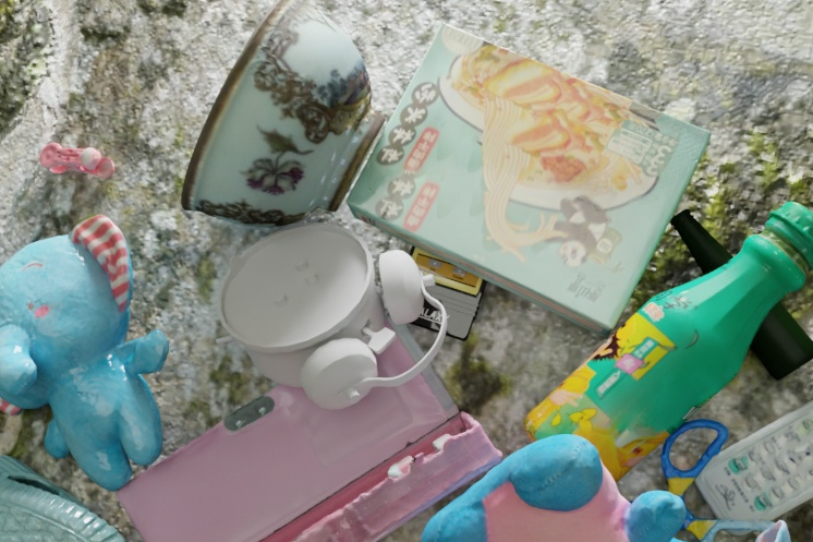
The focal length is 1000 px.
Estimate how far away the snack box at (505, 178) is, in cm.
66.4
